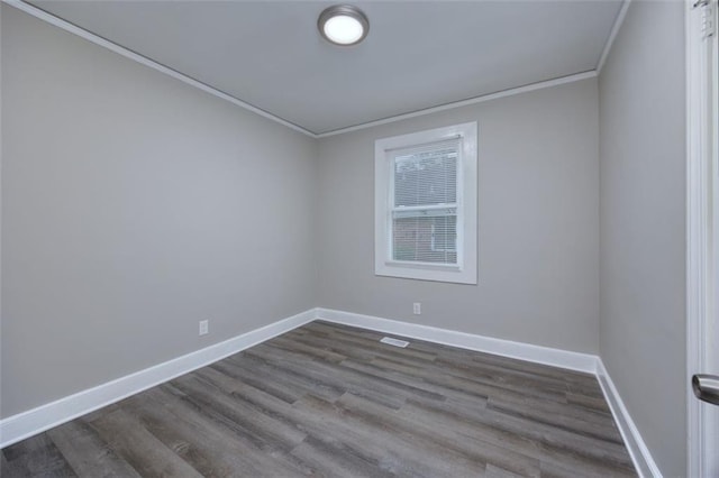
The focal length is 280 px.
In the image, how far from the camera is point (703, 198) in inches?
36.6

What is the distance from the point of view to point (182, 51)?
6.88ft

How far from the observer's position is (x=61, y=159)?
180 centimetres

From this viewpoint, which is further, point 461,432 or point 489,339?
point 489,339

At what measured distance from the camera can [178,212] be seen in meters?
2.39

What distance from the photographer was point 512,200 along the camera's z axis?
2662 millimetres

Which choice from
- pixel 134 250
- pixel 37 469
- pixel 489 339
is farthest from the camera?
pixel 489 339

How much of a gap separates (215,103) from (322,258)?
84.6 inches

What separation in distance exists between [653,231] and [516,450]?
133cm

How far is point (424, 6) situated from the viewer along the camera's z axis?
168cm

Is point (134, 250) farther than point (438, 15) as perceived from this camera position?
Yes

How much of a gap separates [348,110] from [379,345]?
2.57 m

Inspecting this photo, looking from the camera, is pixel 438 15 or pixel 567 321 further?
pixel 567 321

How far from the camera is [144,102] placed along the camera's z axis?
86.2 inches

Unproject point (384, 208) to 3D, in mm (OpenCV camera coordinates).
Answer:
(304, -371, 3387)

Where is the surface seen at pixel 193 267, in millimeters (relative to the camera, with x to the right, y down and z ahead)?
(-1478, 256, 2514)

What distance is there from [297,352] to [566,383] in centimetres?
233

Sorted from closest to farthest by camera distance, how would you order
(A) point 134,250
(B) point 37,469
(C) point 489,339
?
(B) point 37,469
(A) point 134,250
(C) point 489,339

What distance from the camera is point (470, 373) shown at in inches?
94.4

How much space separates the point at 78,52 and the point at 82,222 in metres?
1.13

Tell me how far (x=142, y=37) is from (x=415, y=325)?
342 centimetres

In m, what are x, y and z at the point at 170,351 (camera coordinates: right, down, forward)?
(-1.58, 0.94, 2.35)

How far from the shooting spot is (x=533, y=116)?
2.58 meters
